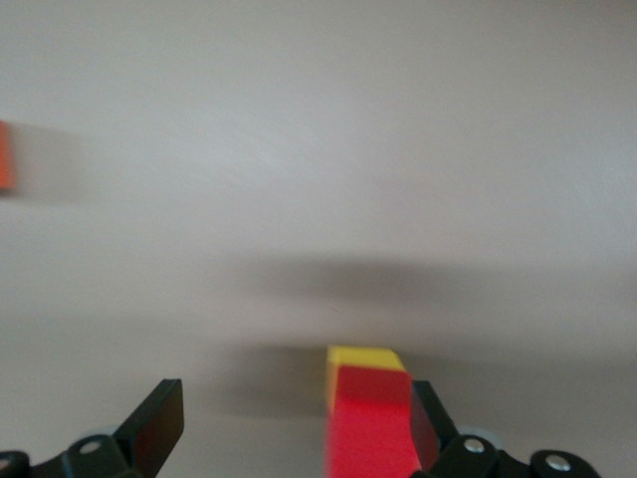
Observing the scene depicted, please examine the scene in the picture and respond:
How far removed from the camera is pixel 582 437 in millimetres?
313

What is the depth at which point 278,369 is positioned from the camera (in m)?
0.30

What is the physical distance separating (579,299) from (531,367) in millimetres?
66

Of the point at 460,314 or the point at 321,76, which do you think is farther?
the point at 460,314

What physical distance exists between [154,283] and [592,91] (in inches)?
14.15

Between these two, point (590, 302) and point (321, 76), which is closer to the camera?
point (321, 76)

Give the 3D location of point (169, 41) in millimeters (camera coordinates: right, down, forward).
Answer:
(-110, -146, 277)

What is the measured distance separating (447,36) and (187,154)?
209mm

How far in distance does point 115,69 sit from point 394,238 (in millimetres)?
240

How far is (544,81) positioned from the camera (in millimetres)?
282

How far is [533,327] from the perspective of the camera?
0.993 feet

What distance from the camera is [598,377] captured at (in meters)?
0.31

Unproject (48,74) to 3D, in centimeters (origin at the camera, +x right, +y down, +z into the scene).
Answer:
(-19.9, -12.3, 27.8)

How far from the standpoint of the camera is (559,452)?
0.324ft

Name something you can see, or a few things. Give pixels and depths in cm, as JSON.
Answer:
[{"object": "yellow block", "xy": [363, 356], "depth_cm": 28.8}, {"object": "red block", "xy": [369, 423], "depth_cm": 21.1}]

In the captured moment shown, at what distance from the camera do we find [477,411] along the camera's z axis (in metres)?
0.31

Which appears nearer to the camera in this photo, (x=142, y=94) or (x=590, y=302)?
(x=142, y=94)

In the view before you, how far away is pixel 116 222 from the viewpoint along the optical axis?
291 millimetres
